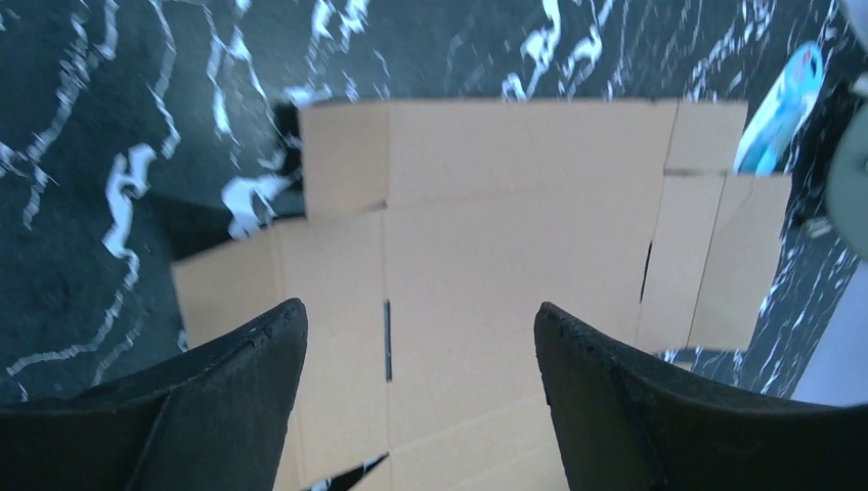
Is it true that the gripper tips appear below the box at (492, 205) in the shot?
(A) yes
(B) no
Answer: (A) yes
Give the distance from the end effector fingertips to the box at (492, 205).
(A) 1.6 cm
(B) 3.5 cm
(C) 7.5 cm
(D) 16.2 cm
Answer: (D) 16.2 cm
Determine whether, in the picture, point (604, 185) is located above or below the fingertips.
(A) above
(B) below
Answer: (A) above
